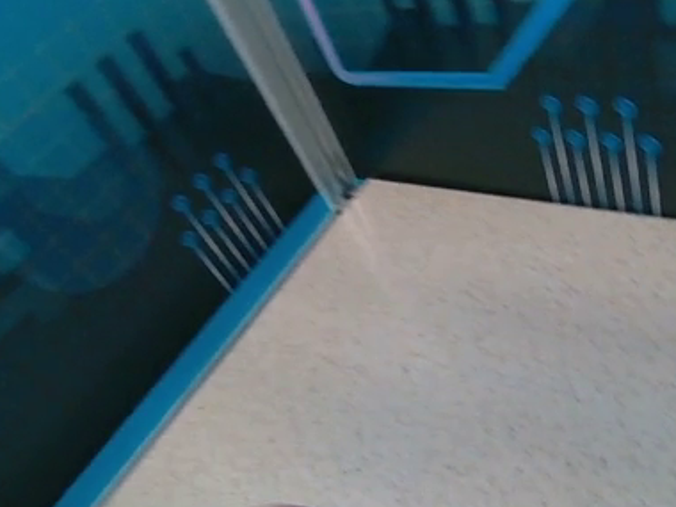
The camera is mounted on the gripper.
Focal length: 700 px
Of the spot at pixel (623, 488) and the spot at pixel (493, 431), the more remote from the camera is the spot at pixel (493, 431).
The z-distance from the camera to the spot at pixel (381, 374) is 678 millimeters.
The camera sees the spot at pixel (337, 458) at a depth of 629 millimeters.
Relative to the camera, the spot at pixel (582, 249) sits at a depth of 684 millimeters.
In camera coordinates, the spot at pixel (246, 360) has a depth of 775 millimeters.
